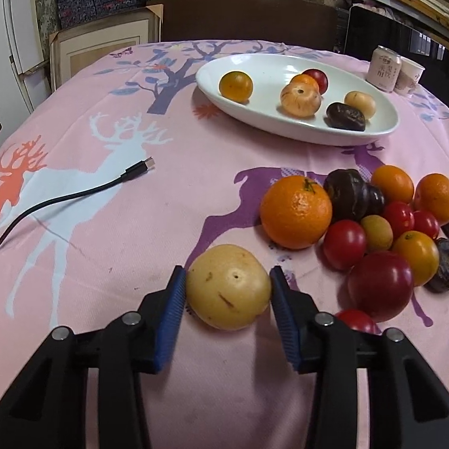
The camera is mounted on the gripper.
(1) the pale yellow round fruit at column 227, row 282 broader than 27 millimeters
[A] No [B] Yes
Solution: B
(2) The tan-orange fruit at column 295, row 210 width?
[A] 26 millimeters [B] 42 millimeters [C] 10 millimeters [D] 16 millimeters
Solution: B
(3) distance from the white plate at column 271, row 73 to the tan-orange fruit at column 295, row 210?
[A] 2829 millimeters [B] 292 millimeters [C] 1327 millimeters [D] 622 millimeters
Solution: B
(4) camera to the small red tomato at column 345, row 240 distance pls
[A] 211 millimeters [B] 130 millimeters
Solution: B
